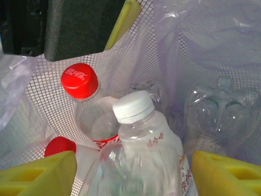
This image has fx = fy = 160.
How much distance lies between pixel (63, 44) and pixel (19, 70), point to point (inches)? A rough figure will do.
About 2 inches.
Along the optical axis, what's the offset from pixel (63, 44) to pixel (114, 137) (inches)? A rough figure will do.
4 inches more distance.
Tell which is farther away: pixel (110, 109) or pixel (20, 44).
Pixel (110, 109) lies farther out.
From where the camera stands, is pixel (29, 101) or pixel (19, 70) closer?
pixel (19, 70)
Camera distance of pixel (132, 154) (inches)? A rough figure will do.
Pixel (132, 154) sits about 6 inches away.
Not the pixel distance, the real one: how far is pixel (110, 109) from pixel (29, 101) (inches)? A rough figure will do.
The distance is about 3 inches.
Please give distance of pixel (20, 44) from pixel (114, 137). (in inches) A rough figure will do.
Approximately 5 inches.
